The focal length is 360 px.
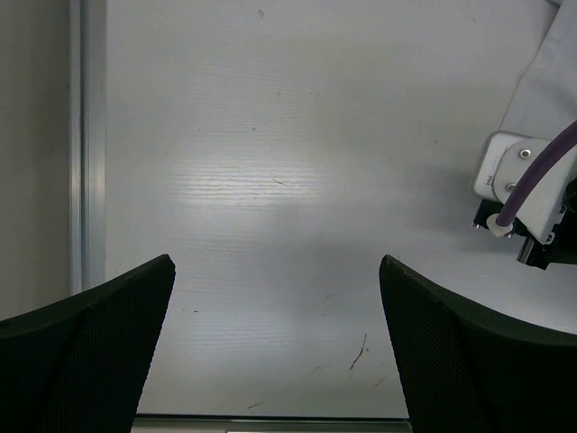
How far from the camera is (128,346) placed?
0.106 meters

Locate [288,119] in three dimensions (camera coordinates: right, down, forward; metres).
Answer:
(0.000, -0.100, 0.353)

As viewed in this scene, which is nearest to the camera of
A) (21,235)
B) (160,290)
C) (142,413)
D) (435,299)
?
(435,299)

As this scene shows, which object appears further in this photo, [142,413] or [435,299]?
[142,413]

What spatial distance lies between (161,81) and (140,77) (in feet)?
0.072

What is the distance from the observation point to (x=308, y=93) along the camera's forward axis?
0.352 metres

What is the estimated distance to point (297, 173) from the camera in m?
0.355

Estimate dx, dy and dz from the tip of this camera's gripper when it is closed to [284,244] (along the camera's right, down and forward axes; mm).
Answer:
(2, 8, 209)

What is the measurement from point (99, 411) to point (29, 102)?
354 millimetres

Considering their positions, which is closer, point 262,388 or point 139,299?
point 139,299

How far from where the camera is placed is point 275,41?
13.76 inches

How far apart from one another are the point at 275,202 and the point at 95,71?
224 mm

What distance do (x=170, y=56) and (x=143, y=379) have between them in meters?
0.323

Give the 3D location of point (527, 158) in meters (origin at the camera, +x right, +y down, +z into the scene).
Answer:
(0.141, -0.036, 0.206)

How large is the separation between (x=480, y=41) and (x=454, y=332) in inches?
14.75

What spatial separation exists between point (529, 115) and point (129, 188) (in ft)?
1.348

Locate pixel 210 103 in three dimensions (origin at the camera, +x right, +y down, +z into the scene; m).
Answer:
(-0.078, -0.116, 0.351)

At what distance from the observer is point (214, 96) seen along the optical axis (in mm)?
351

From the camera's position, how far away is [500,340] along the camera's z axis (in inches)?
2.45

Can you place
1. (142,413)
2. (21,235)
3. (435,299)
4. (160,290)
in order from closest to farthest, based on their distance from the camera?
(435,299) < (160,290) < (21,235) < (142,413)

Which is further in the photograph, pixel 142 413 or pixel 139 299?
pixel 142 413

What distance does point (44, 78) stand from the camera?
0.349 m

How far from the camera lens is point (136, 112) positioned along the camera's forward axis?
1.150 ft

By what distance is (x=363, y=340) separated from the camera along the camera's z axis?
364 mm

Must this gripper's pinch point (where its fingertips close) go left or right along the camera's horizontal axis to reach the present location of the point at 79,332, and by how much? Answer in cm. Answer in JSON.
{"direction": "left", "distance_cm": 4.3}

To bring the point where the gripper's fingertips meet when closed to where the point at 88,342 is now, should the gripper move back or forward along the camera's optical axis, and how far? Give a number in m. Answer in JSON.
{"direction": "back", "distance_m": 0.064}

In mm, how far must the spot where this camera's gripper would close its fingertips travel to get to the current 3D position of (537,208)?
189
